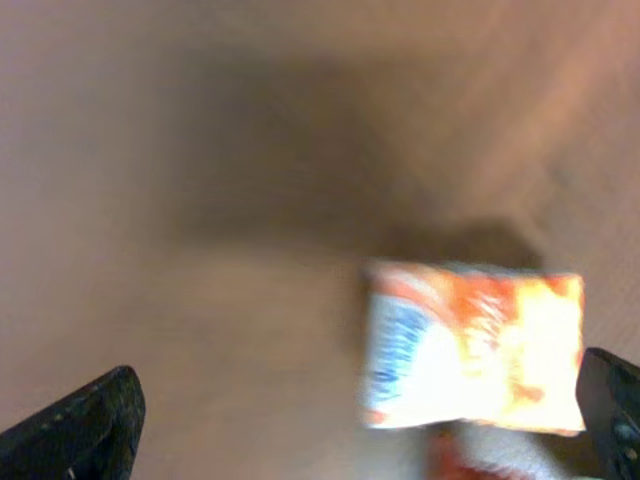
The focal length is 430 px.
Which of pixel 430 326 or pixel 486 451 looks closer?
pixel 430 326

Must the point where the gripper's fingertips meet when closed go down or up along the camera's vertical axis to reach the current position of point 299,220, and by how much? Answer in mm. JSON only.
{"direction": "up", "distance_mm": 42}

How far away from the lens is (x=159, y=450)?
179mm

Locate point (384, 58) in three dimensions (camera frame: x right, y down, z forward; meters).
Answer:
(0.028, -0.077, 0.180)

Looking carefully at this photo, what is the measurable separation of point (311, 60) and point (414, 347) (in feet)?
0.410

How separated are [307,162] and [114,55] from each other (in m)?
0.100

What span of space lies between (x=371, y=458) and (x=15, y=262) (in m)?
0.171

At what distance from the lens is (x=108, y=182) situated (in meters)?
0.192

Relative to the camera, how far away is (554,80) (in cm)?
17.1

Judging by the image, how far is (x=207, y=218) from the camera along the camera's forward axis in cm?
18.5

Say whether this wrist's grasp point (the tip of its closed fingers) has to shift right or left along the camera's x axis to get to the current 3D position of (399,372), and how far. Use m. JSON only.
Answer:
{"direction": "right", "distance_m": 0.019}

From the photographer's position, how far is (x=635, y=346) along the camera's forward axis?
158 millimetres

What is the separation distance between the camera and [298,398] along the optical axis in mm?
174

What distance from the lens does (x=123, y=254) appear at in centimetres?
18.8

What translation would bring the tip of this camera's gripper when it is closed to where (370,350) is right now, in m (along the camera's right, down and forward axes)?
(0.014, 0.009, 0.077)

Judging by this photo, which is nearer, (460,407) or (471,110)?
(460,407)

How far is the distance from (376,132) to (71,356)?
158 mm

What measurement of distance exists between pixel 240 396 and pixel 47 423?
0.350 ft

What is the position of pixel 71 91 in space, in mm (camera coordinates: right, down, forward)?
(-109, -66, 197)

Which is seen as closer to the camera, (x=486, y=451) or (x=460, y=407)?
(x=460, y=407)

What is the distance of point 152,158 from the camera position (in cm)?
19.0

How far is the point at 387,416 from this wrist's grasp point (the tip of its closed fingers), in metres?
0.051

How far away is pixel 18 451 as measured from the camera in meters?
0.069

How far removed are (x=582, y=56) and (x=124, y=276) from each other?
0.694 ft

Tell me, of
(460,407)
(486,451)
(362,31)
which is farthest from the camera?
(362,31)

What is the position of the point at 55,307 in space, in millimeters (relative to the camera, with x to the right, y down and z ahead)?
(-112, 29, 190)

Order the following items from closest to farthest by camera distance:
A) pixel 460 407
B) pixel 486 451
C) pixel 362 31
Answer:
pixel 460 407 → pixel 486 451 → pixel 362 31
